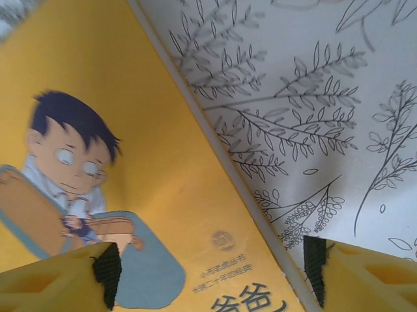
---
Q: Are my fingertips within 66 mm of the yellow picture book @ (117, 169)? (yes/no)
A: yes
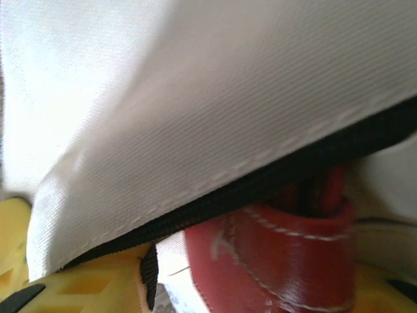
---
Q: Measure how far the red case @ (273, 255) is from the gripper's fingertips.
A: approx. 38 mm
